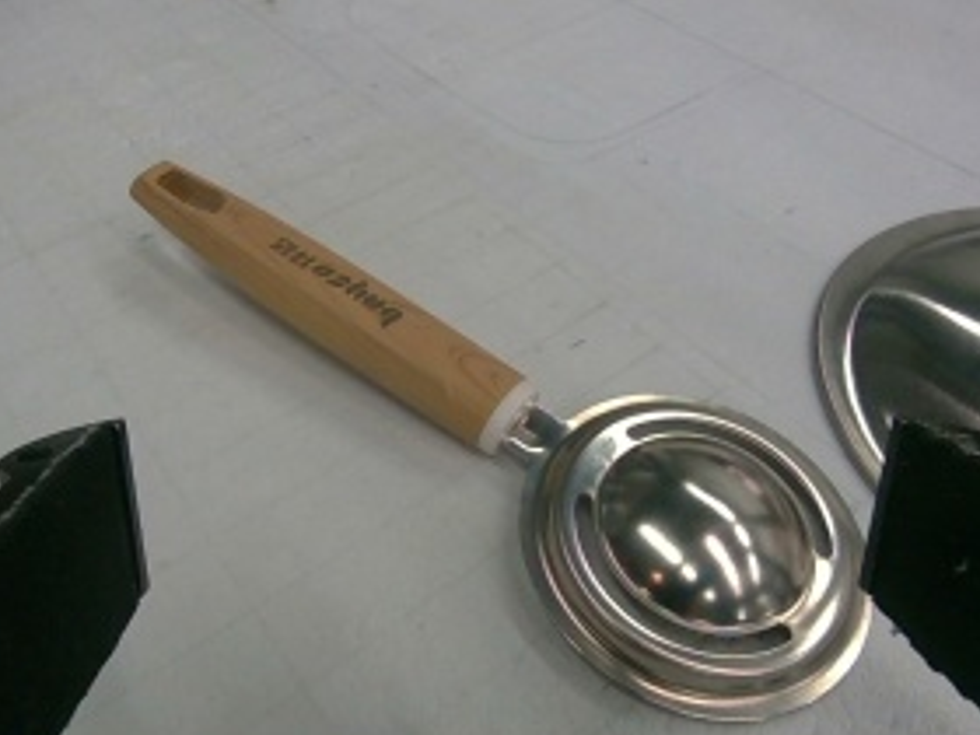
- Could you tell me the width of the wooden handle at (x=320, y=292) in cm? Just the number.
= 2.0
